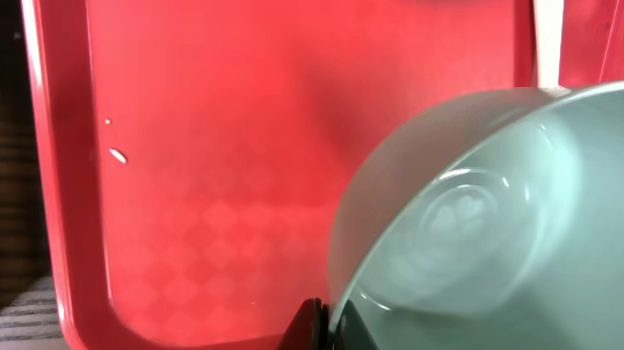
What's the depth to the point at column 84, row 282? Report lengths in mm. The point at column 84, row 282 sits about 153 mm away.
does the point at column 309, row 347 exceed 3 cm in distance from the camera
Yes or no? yes
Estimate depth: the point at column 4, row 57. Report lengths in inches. Depth: 5.5 in.
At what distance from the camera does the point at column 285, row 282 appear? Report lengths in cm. 18.9 cm.
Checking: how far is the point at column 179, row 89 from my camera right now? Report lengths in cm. About 15.6 cm.
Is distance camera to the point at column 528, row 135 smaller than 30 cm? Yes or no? yes
